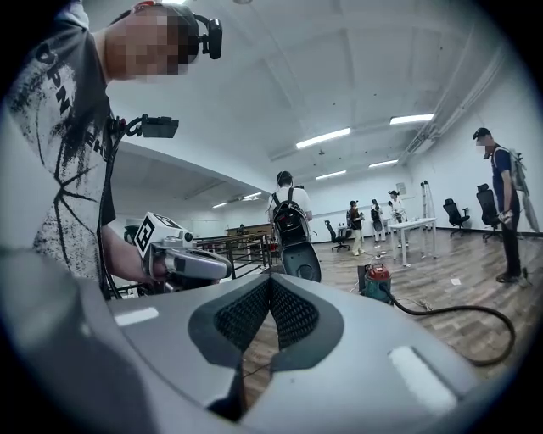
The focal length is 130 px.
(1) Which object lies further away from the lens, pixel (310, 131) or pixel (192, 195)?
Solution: pixel (192, 195)
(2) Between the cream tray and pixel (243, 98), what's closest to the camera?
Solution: I can't answer that: there isn't a cream tray in the photo.
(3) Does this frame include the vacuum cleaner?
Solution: yes
